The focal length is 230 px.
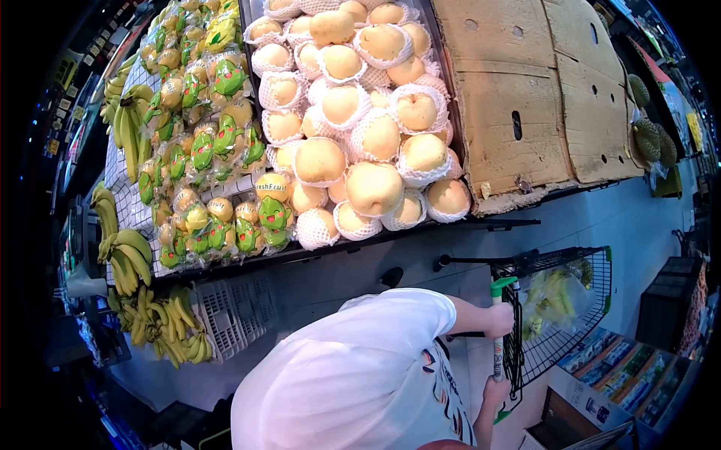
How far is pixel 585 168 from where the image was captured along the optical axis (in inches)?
19.50

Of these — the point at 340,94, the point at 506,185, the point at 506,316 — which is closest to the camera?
the point at 340,94

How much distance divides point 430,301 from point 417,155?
0.24 metres

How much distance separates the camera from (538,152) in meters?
0.52

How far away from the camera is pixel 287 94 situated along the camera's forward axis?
1.283ft

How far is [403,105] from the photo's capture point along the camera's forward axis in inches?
14.50

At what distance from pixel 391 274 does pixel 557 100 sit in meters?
1.30

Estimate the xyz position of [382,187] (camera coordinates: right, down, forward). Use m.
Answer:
(0.014, -0.066, 0.382)

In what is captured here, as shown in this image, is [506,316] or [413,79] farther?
[506,316]

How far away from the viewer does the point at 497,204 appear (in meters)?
0.49

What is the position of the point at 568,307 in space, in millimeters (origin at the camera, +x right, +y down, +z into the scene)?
(926, 385, 758)

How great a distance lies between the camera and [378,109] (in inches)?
14.72

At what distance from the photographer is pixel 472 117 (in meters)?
0.49

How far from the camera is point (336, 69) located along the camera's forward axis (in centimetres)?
33.0

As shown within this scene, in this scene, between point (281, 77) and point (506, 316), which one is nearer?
point (281, 77)

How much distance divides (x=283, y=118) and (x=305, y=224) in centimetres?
22.7

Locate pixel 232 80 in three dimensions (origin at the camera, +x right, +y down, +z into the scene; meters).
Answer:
(-0.256, -0.266, 0.298)

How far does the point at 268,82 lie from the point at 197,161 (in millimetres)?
221

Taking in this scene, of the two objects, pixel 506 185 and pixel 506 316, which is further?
pixel 506 185

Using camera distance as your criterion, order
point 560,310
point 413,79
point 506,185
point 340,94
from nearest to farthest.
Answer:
point 340,94, point 413,79, point 506,185, point 560,310

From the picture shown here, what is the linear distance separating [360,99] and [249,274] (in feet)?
4.43

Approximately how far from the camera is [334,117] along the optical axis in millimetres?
371

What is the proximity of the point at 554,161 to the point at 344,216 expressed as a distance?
636mm
